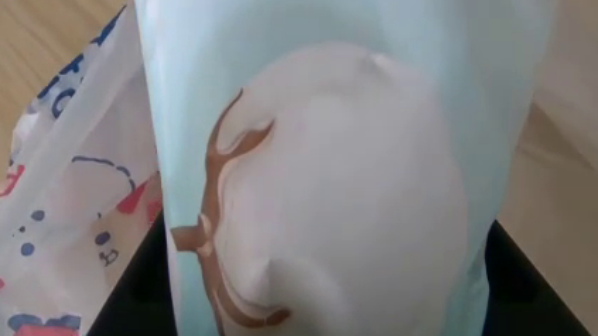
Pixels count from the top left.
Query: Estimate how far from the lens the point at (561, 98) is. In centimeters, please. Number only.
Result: 22.2
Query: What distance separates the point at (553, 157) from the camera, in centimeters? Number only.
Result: 20.9
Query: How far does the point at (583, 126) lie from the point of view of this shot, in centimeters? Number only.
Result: 21.4
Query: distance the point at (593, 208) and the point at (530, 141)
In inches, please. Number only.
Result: 1.5
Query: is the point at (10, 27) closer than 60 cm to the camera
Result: yes
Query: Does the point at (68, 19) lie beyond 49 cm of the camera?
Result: no
